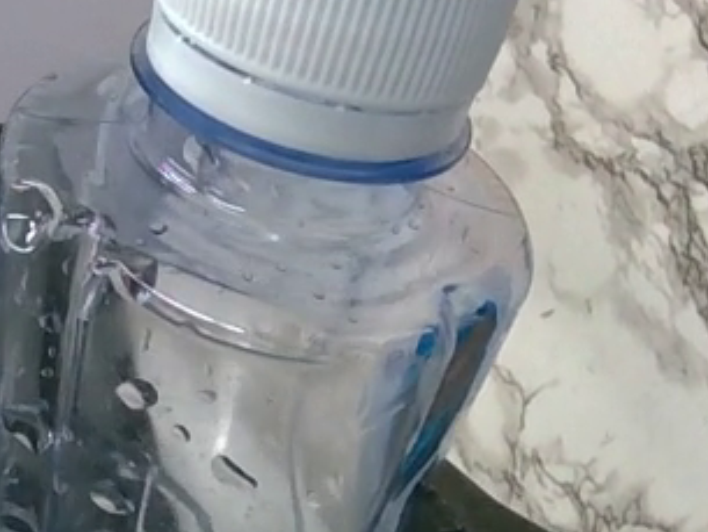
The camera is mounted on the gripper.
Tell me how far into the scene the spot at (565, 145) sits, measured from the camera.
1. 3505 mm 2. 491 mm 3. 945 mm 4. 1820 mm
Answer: 2.
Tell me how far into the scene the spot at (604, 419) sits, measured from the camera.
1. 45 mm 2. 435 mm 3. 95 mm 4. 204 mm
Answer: 2.
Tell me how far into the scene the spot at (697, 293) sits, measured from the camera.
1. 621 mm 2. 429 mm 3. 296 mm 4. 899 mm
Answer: 2.
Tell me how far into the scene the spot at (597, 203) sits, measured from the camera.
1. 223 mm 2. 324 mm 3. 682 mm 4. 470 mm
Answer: 4.
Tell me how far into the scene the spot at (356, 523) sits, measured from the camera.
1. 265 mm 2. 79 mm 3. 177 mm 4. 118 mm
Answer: 4.
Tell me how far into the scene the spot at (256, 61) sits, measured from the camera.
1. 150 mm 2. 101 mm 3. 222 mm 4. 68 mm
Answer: 2.
